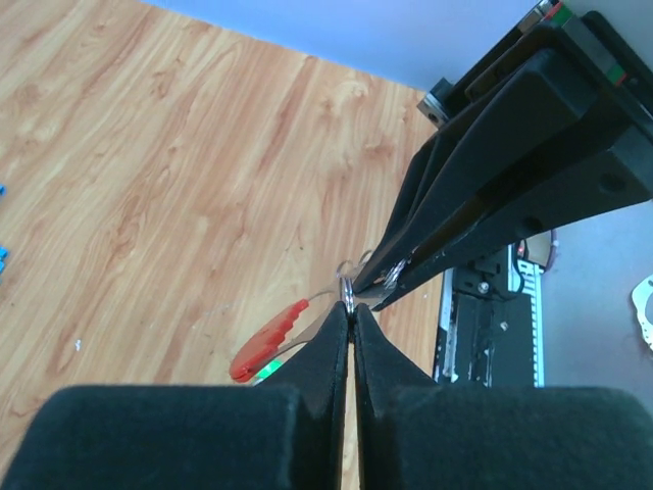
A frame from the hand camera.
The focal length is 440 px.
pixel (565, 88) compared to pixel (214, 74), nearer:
Pixel (565, 88).
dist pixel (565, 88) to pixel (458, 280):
43.5 centimeters.
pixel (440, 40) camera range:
70.2 centimeters.
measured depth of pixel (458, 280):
53.5 centimeters.
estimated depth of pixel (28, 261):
46.7 centimeters.
